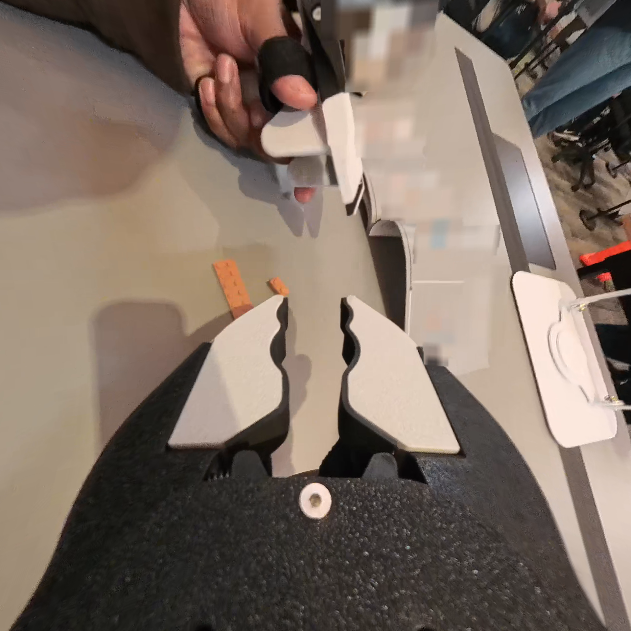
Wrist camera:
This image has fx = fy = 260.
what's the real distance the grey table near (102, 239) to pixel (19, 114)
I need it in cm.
9.6
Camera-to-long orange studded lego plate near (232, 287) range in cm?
19.9
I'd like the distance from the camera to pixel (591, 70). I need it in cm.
120.1
